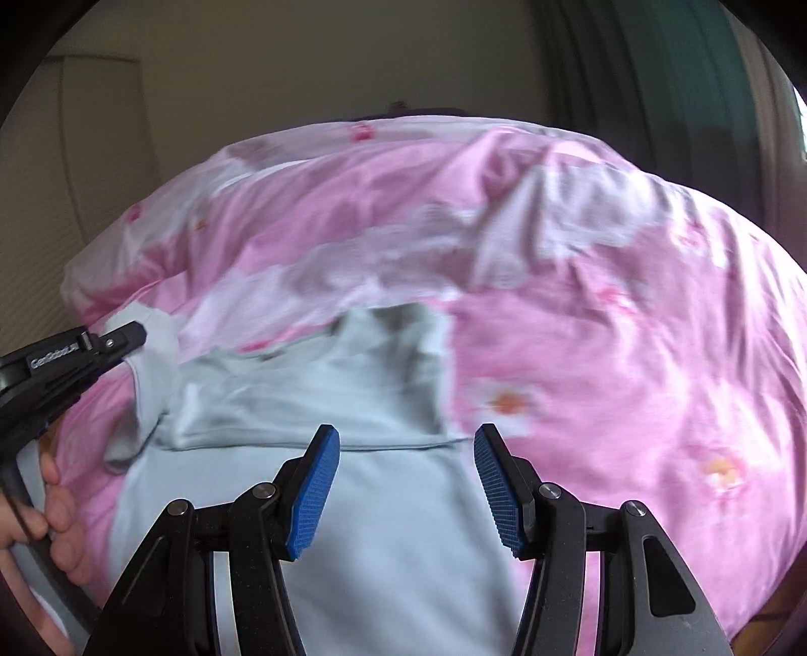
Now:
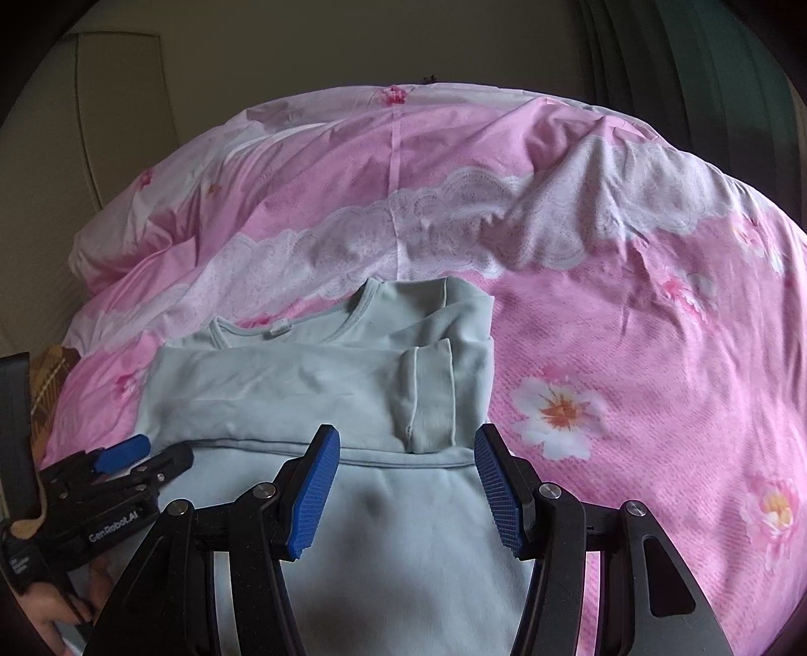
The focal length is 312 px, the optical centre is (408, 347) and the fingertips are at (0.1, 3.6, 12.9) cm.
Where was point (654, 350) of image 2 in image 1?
[588, 348]
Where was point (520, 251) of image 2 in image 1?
[473, 275]
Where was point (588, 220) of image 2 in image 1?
[531, 244]
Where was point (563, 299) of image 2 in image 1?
[509, 314]
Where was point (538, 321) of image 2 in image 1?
[488, 332]
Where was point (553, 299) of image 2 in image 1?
[500, 314]
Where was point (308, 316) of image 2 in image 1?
[297, 340]
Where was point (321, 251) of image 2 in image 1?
[304, 283]
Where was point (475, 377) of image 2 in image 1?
[436, 380]
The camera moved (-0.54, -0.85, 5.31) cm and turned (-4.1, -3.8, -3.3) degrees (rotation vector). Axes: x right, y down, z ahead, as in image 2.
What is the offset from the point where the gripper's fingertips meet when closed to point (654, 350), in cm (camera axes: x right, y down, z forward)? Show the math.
Same point in image 1: (588, 348)
Lens distortion: too large to triangulate
Depth ≈ 17.1 cm
Right of the camera ≈ 17.6 cm
Down from the camera ≈ 0.2 cm
From the fingertips = (right, down, depth) - fingertips = (17.6, 0.2, 17.1) - (0.1, 3.6, 12.9) = (17.5, -3.4, 4.2) cm
Between the fingers? no
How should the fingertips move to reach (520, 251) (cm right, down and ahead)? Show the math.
Same point in image 1: (473, 275)
Lens distortion: too large to triangulate
Depth ≈ 25.8 cm
Right of the camera ≈ 10.1 cm
Down from the camera ≈ -8.6 cm
From the fingertips = (right, down, depth) - fingertips = (10.1, -8.6, 25.8) - (0.1, 3.6, 12.9) = (10.0, -12.2, 12.9) cm
Between the fingers? no
